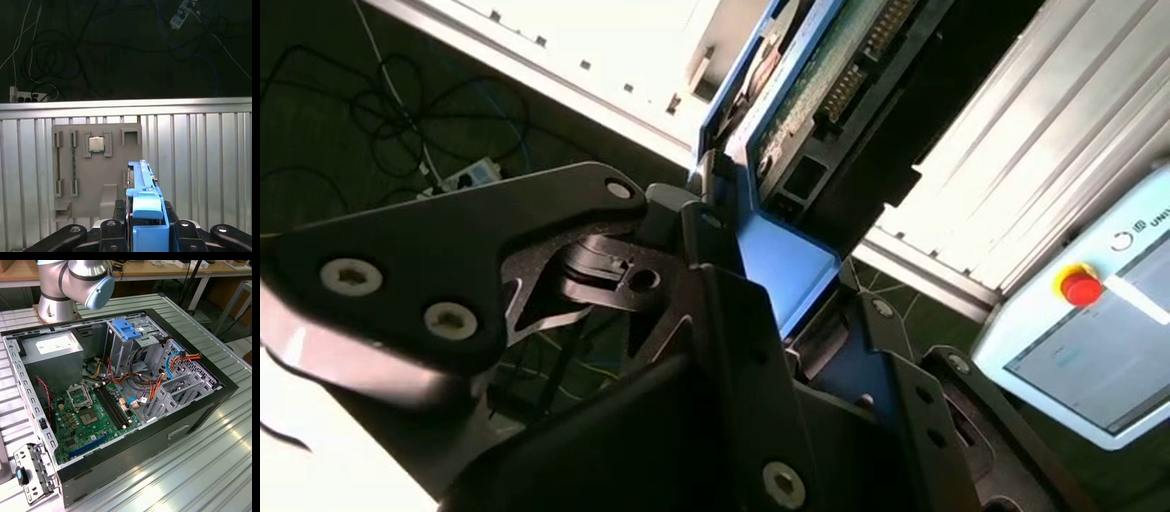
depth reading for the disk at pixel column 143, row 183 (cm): 17
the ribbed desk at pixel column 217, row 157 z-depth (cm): 50
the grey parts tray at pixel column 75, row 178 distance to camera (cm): 47
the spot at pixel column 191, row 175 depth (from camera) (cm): 50
